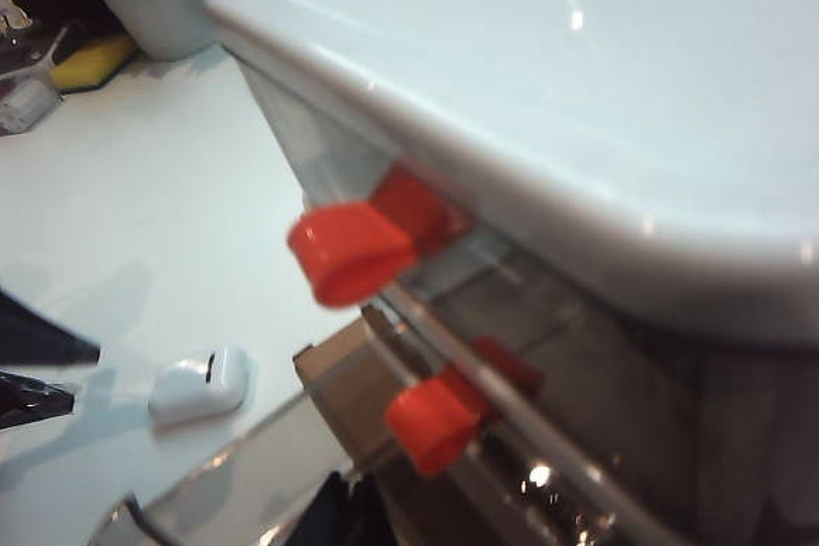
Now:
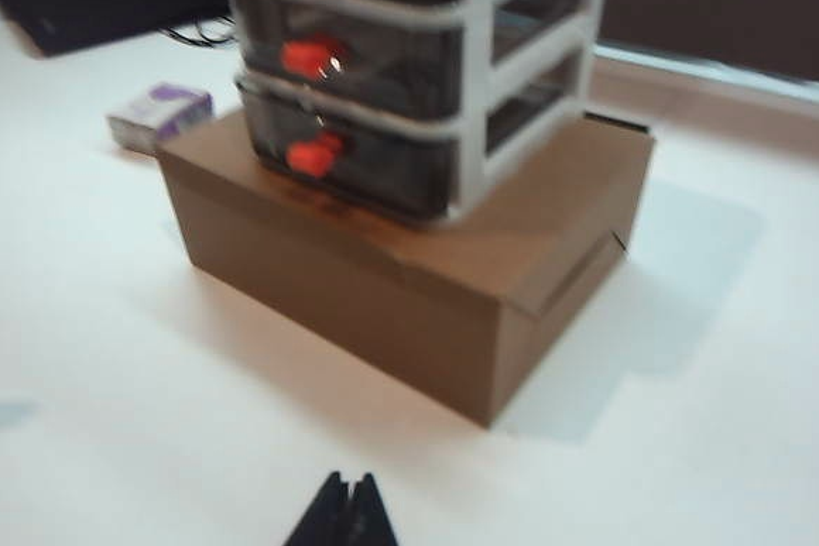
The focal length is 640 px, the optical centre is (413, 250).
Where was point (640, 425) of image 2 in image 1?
out of view
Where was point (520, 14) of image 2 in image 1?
out of view
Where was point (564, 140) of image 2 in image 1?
out of view
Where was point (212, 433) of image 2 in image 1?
out of view
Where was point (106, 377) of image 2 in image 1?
out of view
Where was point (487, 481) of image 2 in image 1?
out of view
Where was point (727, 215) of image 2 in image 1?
out of view
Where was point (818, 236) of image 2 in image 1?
out of view
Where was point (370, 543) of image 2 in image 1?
on the gripper
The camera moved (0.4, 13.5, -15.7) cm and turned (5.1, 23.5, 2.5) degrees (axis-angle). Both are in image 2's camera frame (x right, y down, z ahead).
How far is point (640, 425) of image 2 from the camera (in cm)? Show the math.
Match in image 1: out of view, so can't triangulate
Depth: about 32.1 cm
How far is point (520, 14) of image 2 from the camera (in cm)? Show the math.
Match in image 1: out of view, so can't triangulate
Depth: about 31.7 cm
